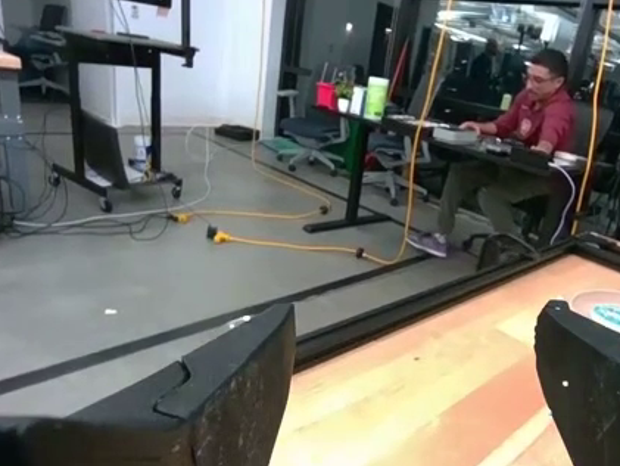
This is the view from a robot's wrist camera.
farther of pixel (x=377, y=248) and pixel (x=355, y=329):
Pixel (x=377, y=248).
3D dist pixel (x=355, y=329) to pixel (x=47, y=227):
2.47 meters.
3D distance between pixel (x=376, y=56) and pixel (x=377, y=248):
1.81 meters.
